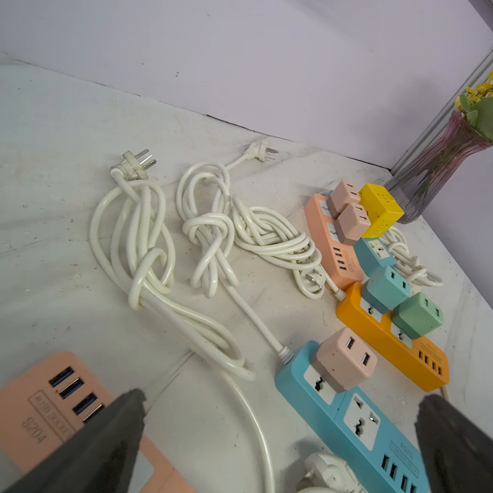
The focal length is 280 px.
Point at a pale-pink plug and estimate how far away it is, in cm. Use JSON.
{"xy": [344, 359], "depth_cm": 25.7}
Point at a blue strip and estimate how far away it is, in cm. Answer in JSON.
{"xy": [350, 420], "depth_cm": 26.2}
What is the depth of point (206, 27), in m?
0.406
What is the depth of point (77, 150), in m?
0.326
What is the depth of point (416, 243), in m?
0.637
